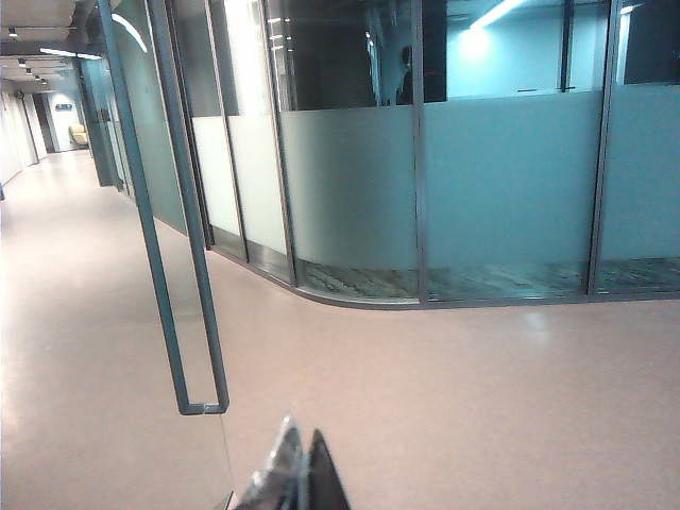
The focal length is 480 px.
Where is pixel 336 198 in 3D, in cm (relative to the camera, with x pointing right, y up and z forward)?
(-7.5, 34.0, 280.8)

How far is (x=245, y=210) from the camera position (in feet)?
11.54

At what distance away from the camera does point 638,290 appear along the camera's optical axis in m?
2.76

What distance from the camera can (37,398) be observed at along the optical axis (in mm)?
2196

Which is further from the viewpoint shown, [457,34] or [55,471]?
[457,34]

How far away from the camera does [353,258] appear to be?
2.89m

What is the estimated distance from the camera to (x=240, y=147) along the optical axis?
10.874 feet

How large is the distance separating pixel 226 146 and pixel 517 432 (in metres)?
2.67

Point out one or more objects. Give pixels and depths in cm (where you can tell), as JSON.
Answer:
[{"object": "pink floor", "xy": [446, 394], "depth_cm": 198.4}, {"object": "curved glass partition", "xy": [351, 191]}]

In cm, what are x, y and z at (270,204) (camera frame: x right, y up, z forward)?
(-52.5, 34.6, 321.6)

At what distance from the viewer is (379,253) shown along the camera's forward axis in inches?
111.75

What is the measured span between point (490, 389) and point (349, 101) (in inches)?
65.39

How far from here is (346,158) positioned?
8.891 ft

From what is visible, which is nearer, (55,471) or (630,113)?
(55,471)

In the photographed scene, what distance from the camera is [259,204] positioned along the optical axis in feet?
10.94

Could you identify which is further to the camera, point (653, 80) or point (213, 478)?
point (653, 80)

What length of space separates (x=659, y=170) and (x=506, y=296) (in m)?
1.02

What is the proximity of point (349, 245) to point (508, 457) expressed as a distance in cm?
155.7
